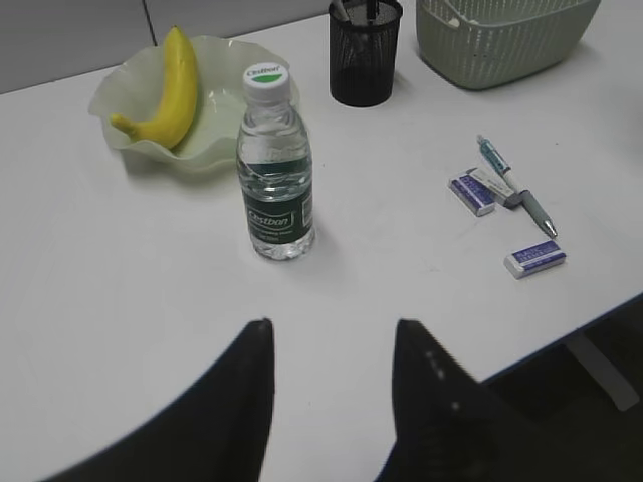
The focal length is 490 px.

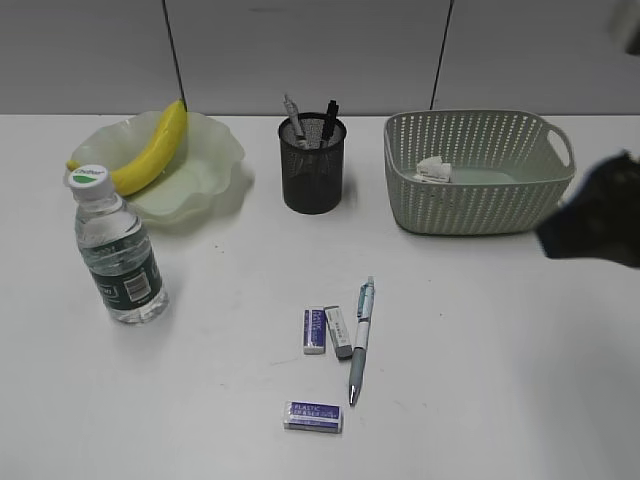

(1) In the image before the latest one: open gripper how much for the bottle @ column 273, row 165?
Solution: 5.6 centimetres
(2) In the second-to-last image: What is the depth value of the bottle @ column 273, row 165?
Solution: 35.8 centimetres
